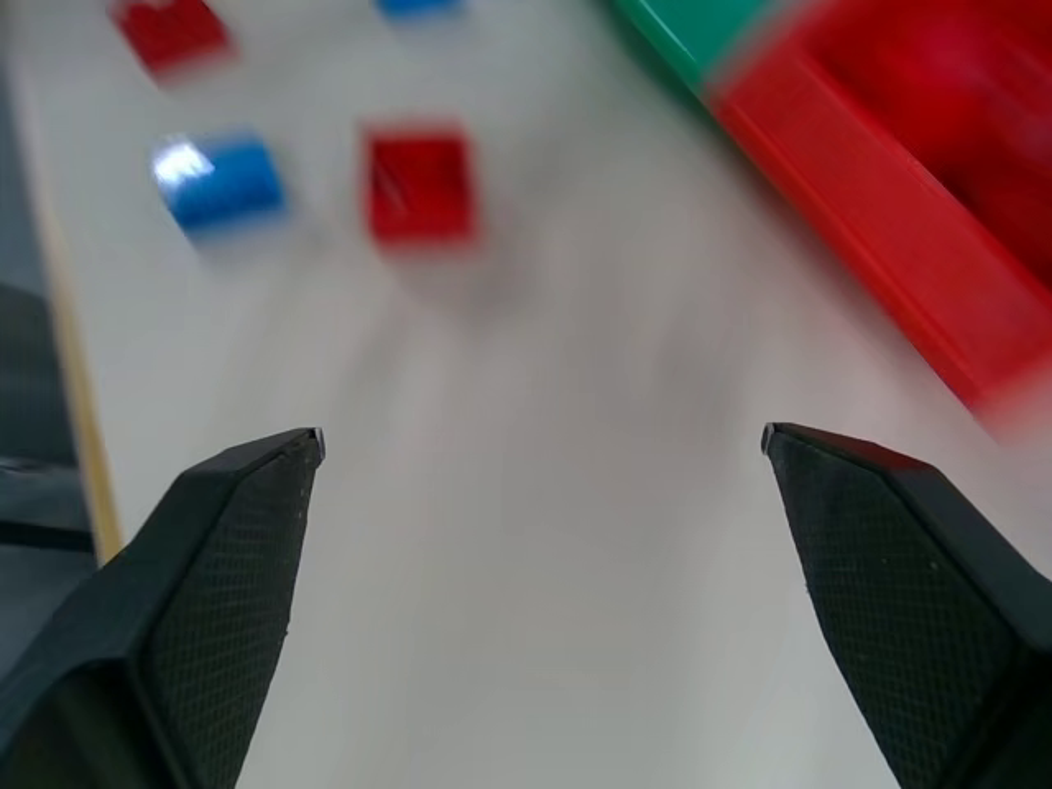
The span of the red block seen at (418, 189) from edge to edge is 3 centimeters.
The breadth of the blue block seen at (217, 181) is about 3 centimeters.
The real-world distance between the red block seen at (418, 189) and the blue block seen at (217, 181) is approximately 6 centimeters.
